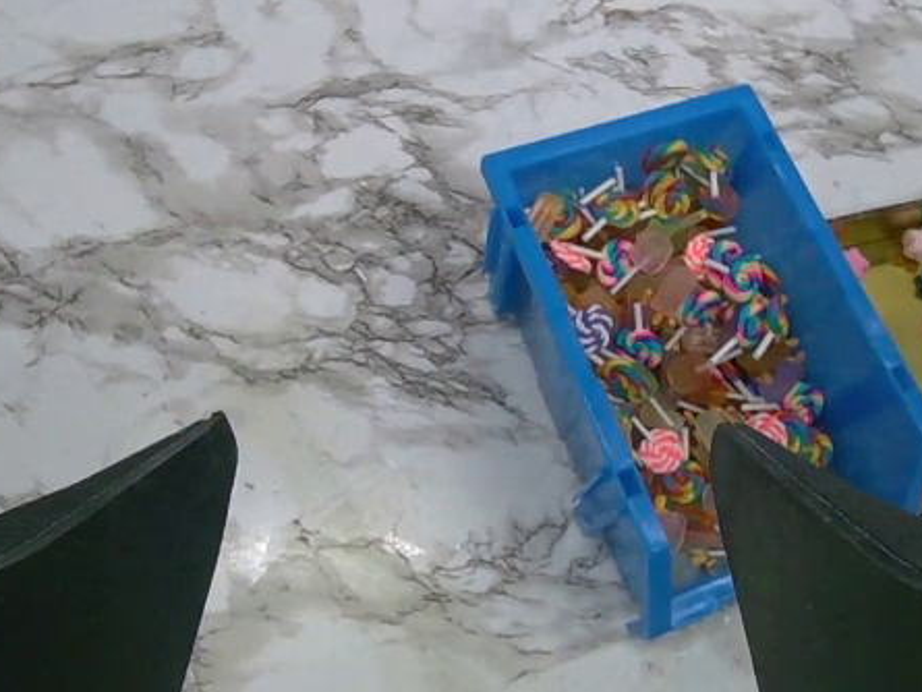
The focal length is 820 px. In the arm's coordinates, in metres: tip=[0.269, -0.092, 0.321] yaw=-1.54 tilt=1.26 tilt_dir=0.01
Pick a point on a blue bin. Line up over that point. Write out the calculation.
Blue bin: pixel (881, 425)
Going straight down, the gripper lands at: (444, 590)
Offset right in the picture ≈ 0.207 m
Offset up in the picture ≈ 0.070 m
Picture right, in the arm's axes = (cos(yaw), sin(yaw)) = (cos(-1.54), sin(-1.54)) = (0.031, -1.000)
Picture up, in the arm's axes = (-sin(yaw), cos(yaw)) = (1.000, 0.031)
Move = offset right × picture right + offset up × picture up = 0.207 × (0.031, -1.000) + 0.070 × (1.000, 0.031) = (0.076, -0.205) m
New position = tip + move = (0.269, -0.092) + (0.076, -0.205) = (0.345, -0.297) m
Length of the move = √(0.076² + (-0.205)²) = 0.219 m
Lined up to begin with (within 0.02 m)? 0.219 ≥ 0.02, so no
